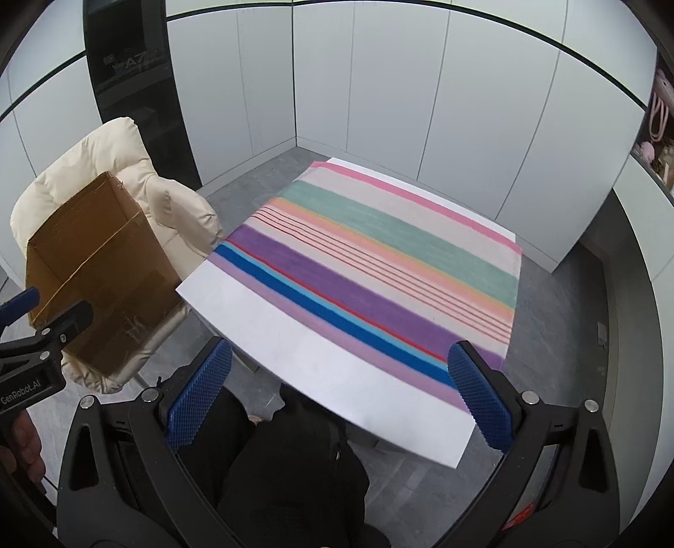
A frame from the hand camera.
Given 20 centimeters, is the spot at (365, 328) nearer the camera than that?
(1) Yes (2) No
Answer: 2
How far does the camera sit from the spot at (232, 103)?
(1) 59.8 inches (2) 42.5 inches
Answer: 2
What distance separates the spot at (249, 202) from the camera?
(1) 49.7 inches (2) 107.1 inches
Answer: 1
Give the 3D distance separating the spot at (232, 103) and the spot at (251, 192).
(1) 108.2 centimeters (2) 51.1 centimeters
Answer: 2
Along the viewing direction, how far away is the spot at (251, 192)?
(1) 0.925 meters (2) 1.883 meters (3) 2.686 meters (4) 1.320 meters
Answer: 4
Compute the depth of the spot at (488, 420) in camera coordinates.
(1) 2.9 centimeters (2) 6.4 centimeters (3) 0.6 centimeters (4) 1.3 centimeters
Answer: 2
